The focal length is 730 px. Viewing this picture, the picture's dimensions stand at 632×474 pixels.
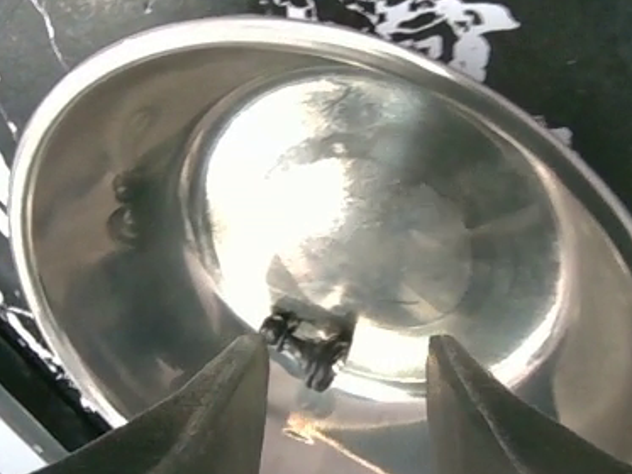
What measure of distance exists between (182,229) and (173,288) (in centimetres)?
1.6

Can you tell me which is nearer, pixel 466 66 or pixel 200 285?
pixel 466 66

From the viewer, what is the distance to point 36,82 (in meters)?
0.186

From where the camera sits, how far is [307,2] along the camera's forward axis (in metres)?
0.147

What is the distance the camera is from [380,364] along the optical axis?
0.640 feet

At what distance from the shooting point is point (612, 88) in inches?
5.28

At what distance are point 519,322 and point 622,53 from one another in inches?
2.70

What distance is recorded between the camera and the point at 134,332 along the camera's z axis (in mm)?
188

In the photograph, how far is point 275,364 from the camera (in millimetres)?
202

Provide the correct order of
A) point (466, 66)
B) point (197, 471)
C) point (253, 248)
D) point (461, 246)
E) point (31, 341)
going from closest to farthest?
point (197, 471), point (466, 66), point (461, 246), point (253, 248), point (31, 341)

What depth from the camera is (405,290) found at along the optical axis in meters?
0.179

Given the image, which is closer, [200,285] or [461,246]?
[461,246]

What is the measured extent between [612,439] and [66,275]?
12.4 cm

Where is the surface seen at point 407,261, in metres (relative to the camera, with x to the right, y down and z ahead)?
(0.022, 0.006, 0.174)

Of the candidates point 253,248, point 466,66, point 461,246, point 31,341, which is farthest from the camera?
point 31,341

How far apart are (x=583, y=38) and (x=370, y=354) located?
0.099 m

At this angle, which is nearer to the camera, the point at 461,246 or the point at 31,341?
the point at 461,246

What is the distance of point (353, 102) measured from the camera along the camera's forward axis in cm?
15.5

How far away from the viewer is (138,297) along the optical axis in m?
0.188

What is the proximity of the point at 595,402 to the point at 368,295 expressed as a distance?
0.196 feet

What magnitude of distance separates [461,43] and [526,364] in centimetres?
8.0

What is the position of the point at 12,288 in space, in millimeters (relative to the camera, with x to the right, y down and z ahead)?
(-98, 17, 241)

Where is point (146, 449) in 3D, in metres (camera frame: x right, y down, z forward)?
(-0.020, 0.025, 0.087)
